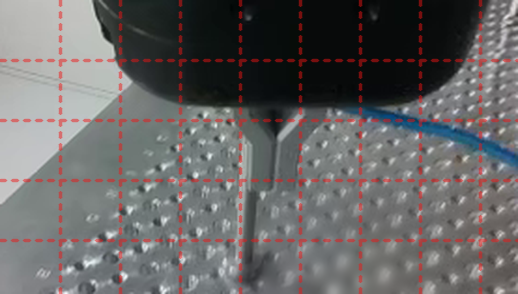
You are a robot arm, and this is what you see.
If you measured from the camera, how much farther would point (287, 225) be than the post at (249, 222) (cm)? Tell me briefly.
Approximately 4.6 centimeters.

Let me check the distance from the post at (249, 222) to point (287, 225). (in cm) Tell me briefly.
I'd say 5.0 centimeters.

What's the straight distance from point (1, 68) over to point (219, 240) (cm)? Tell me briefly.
The distance is about 165.4 centimeters.

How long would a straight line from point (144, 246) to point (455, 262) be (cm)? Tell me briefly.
About 15.0 centimeters.

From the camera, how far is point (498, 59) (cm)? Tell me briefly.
It's roughly 45.9 centimeters from the lens.

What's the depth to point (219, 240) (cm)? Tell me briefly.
About 28.2 centimeters from the camera.

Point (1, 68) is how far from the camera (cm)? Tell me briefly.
Maybe 171.4 centimeters.

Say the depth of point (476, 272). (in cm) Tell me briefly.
That's 28.1 centimeters.

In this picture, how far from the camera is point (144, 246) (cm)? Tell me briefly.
27.6 centimeters, roughly.

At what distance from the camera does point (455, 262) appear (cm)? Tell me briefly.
Roughly 28.1 centimeters.

